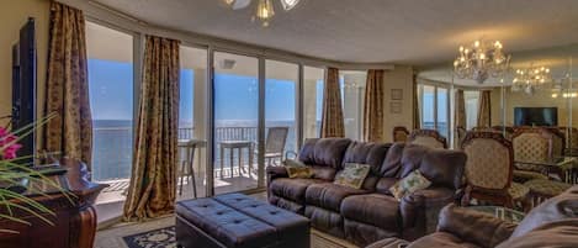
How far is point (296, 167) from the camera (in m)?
4.242
